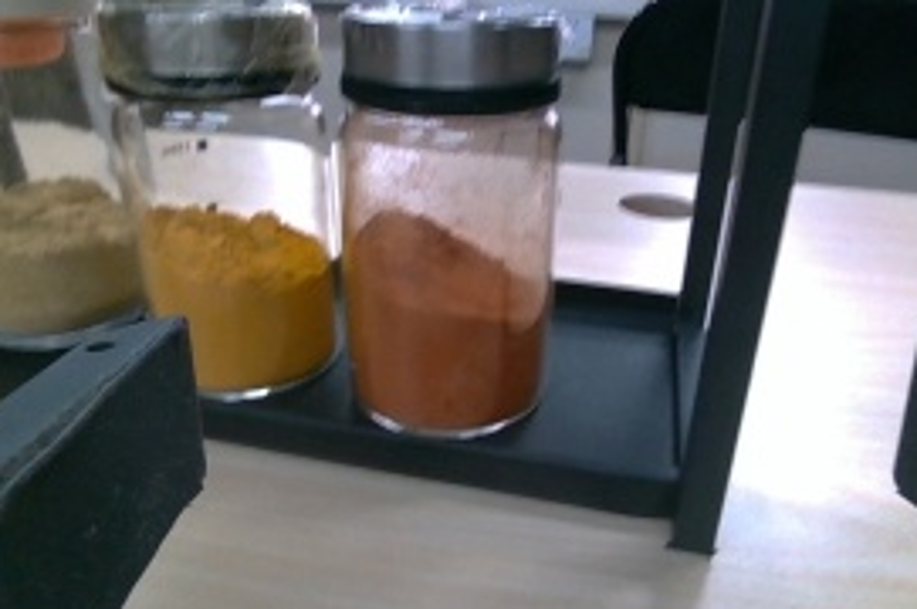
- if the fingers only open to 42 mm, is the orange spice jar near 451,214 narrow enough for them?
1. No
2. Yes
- 1.
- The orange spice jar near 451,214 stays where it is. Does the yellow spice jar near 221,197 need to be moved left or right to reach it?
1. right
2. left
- 1.
